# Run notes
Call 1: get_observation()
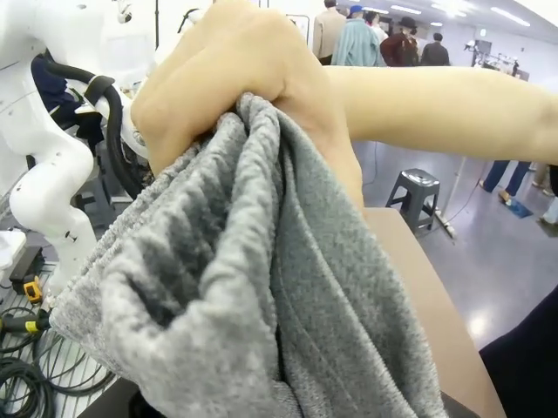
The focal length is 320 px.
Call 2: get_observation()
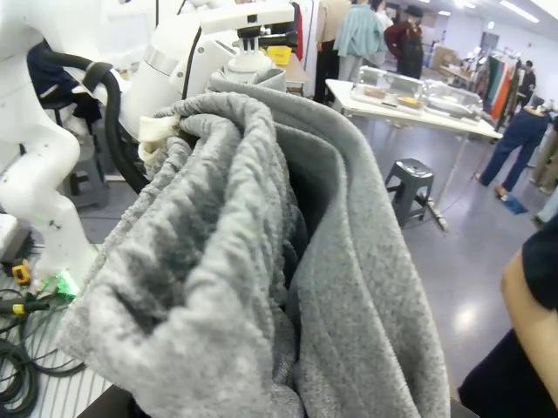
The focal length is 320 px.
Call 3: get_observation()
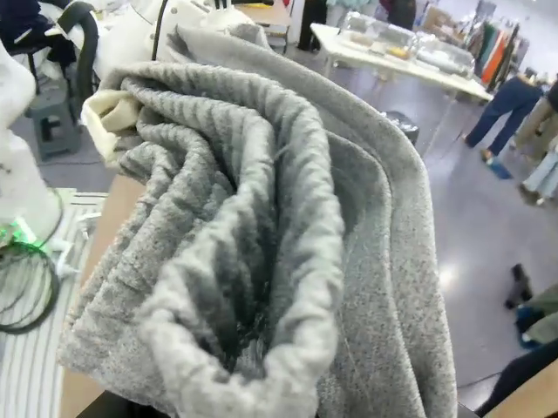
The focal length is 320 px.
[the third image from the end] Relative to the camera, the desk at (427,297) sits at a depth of 0.61 m.
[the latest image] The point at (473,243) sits 1.90 m from the camera.
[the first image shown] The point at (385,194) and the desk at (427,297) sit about 2.24 m from each other.
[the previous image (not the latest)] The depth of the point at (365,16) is 2.95 m.
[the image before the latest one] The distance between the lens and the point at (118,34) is 1.92 m.
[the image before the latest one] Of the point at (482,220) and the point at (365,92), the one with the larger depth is the point at (482,220).
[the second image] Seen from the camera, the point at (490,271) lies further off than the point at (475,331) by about 0.39 m.
